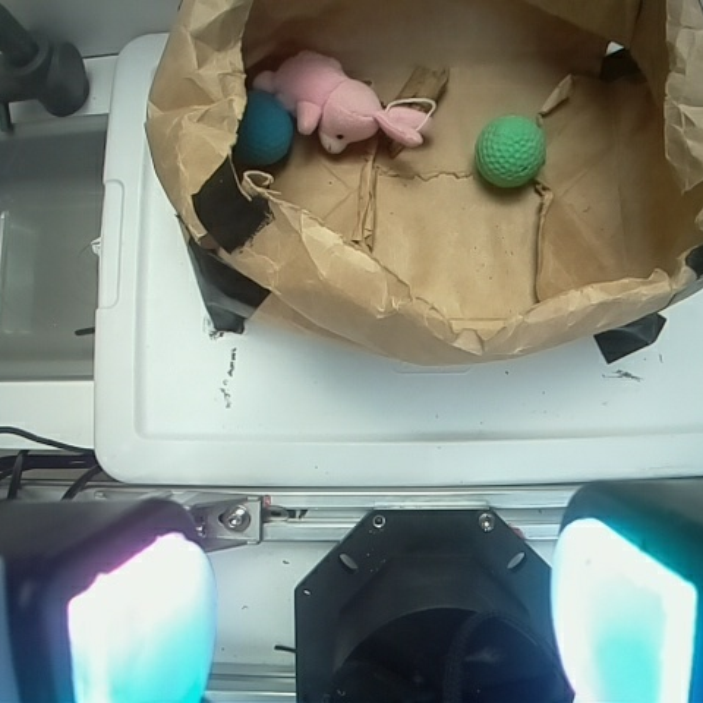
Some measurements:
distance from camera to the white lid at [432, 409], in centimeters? around 29.0 centimeters
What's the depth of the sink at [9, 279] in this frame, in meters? around 0.337 meters
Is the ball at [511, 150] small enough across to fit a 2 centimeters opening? no
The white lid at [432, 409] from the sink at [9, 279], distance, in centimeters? around 31.7 centimeters
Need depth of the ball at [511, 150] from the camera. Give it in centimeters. around 26.2 centimeters
